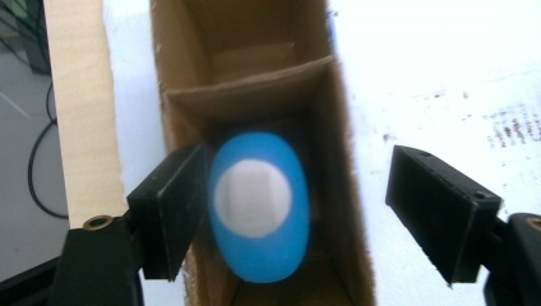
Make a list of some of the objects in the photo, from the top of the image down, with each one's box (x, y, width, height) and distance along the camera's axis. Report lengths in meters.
- brown cardboard box: [152, 0, 222, 306]; 0.322 m
- black cable: [27, 119, 41, 100]; 1.024 m

